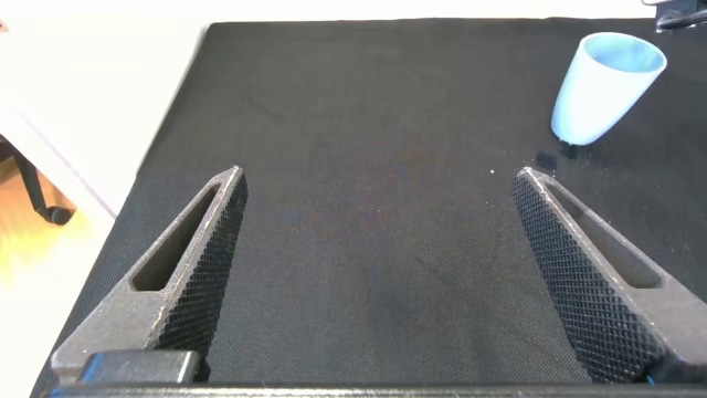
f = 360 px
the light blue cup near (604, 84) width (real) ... 2.9 in
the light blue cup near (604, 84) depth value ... 13.5 in
